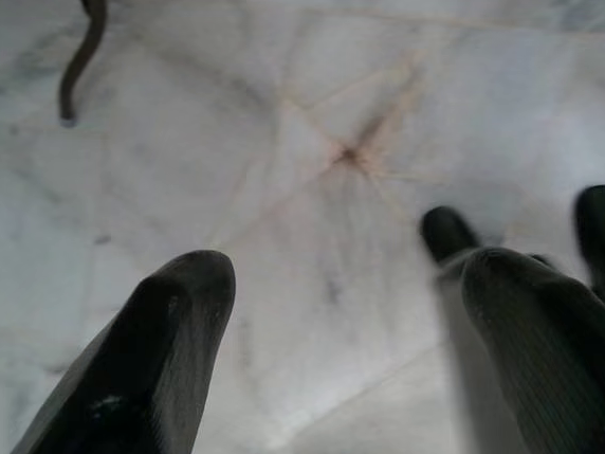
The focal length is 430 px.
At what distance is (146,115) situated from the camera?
80.7 cm

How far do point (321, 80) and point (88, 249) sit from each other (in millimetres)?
528

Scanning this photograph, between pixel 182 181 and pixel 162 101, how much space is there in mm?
165

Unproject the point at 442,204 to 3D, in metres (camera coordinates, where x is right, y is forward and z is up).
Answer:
(0.208, 0.632, 0.033)

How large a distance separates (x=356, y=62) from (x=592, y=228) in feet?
1.319

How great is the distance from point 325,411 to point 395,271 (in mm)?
246

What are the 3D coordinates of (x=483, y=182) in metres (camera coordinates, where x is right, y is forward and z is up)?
(0.264, 0.619, 0.065)

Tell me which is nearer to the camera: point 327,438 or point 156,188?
point 327,438

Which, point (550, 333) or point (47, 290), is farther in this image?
point (47, 290)

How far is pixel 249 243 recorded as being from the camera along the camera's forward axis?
697mm

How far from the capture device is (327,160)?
670mm

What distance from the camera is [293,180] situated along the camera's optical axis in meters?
0.681

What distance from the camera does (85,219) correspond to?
0.822m

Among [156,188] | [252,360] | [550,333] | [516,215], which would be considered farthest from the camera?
[156,188]

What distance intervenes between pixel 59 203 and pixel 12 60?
304 mm

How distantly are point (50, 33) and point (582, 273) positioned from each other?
102.5cm

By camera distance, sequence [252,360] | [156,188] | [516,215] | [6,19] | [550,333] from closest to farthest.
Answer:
1. [550,333]
2. [516,215]
3. [252,360]
4. [156,188]
5. [6,19]

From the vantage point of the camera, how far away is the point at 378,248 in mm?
651

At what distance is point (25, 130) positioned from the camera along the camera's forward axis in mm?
858

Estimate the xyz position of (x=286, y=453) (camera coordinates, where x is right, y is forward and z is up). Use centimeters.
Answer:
(-2.6, 68.5, -36.4)

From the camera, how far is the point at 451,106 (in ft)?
2.063

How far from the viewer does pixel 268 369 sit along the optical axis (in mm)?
690

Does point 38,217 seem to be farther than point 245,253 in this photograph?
Yes
